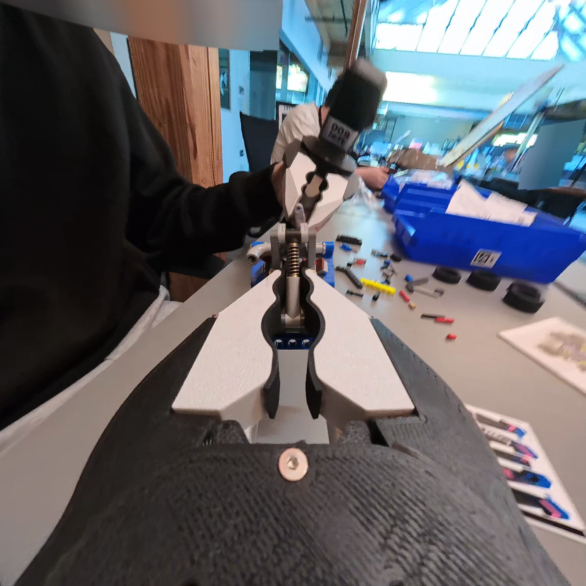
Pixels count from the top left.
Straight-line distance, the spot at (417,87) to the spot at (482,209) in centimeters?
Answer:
Roughly 615.2 cm.
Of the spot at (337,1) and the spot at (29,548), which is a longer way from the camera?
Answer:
The spot at (337,1).
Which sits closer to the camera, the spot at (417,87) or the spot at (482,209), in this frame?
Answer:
The spot at (482,209).
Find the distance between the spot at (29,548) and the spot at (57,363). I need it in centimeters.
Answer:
Roughly 14.2 cm.
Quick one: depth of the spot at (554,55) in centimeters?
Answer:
Roughly 430.1 cm.
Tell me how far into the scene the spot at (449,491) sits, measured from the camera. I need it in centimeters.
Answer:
Roughly 4.6 cm.
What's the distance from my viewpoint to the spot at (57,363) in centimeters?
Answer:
Roughly 21.9 cm.
